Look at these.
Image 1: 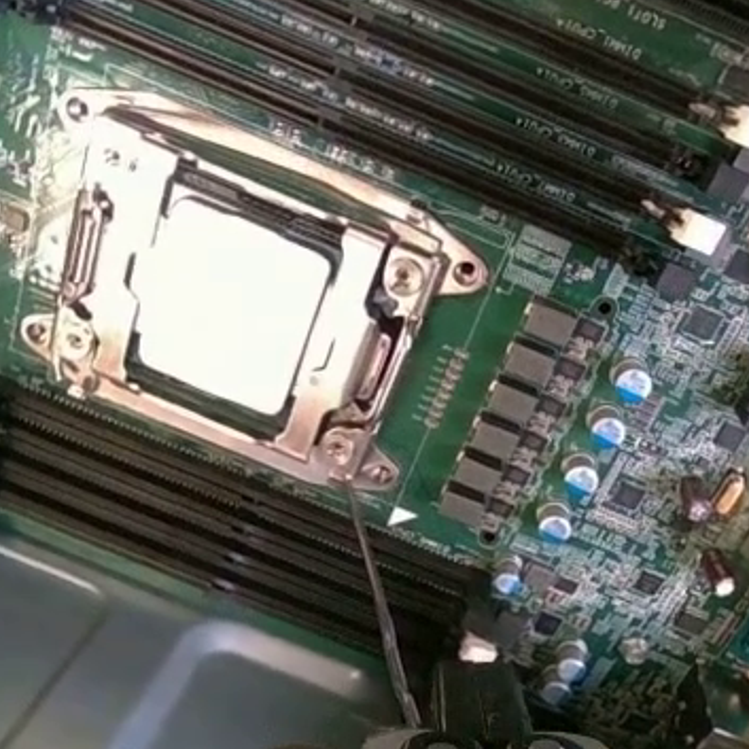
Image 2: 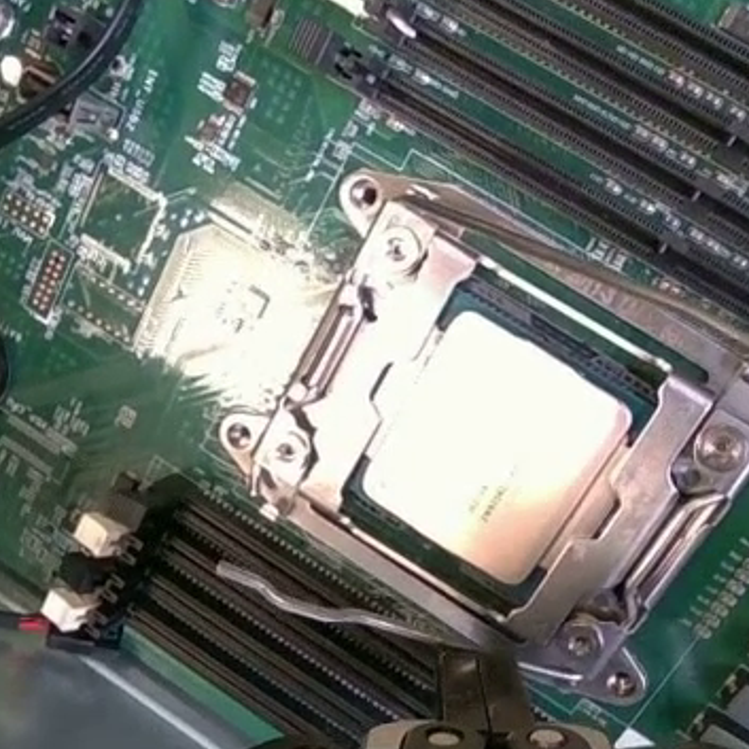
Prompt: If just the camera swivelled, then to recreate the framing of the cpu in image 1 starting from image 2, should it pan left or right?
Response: right

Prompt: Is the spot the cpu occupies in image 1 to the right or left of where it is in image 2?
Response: left

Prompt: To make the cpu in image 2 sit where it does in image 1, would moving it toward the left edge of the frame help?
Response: yes

